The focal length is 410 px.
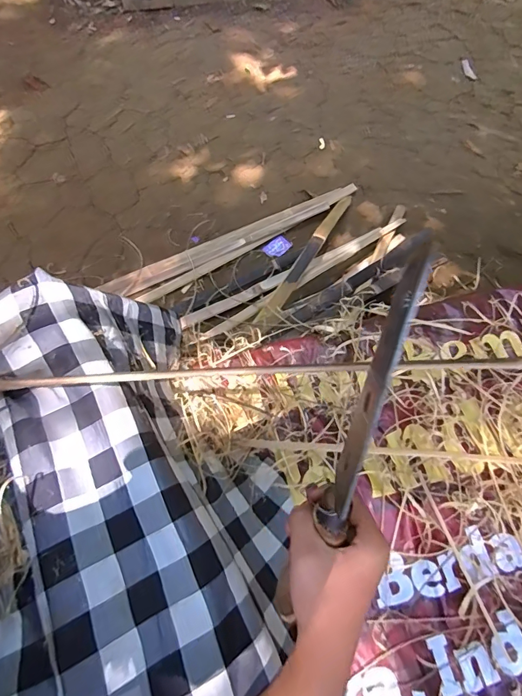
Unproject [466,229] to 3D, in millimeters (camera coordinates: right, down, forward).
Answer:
(660, -388, 1253)

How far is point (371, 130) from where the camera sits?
4.461 feet

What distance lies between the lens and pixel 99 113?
4.583 ft

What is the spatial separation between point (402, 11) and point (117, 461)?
80.50 inches

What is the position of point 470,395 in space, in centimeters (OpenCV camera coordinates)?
(32.6, 6.9, 64.0)

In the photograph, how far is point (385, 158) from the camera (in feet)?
4.370

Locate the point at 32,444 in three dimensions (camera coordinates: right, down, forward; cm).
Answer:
(-21.4, 8.7, 40.3)

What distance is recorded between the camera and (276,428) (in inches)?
24.21

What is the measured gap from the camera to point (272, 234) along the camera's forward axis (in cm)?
122.2

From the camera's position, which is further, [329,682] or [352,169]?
[352,169]

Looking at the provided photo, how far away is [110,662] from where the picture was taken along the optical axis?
36.3cm

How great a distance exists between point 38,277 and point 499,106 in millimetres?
1702

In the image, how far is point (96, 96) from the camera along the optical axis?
141.4 cm

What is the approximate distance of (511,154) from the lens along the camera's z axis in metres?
1.331

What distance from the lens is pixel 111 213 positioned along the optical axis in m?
1.277

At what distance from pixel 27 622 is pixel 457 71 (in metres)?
1.961

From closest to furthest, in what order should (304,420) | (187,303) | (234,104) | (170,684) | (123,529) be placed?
(170,684) < (123,529) < (304,420) < (187,303) < (234,104)

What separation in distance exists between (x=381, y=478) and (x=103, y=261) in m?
0.985

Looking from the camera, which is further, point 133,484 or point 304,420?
point 304,420

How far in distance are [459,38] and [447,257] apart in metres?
1.087

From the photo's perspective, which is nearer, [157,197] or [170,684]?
[170,684]

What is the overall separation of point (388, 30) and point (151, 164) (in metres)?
1.149

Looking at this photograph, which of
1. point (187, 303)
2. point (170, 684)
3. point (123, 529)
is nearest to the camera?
point (170, 684)
